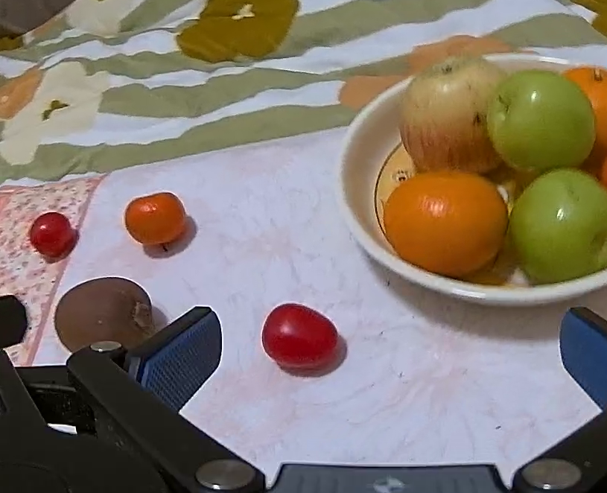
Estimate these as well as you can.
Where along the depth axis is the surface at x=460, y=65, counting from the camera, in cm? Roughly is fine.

28 cm

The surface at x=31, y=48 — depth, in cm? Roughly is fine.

128 cm

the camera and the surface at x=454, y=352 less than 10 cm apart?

nope

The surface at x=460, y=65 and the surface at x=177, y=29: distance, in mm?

871 mm

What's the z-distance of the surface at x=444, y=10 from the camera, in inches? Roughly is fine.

30 in

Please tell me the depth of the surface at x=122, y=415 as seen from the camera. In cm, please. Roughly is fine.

8 cm

